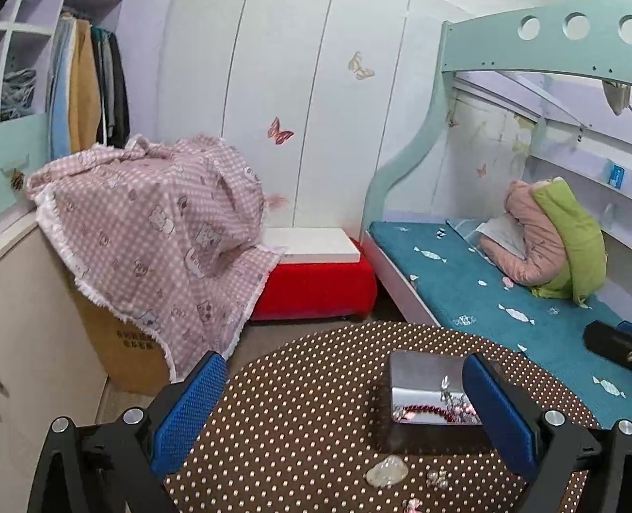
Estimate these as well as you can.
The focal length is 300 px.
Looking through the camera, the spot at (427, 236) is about 1.5 m away.
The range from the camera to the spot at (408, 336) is 0.4 m.
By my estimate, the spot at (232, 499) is 0.2 m from the camera.
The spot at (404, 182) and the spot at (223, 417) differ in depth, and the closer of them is the spot at (223, 417).
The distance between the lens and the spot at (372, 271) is 1.4 m.
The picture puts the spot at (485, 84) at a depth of 1.3 m.
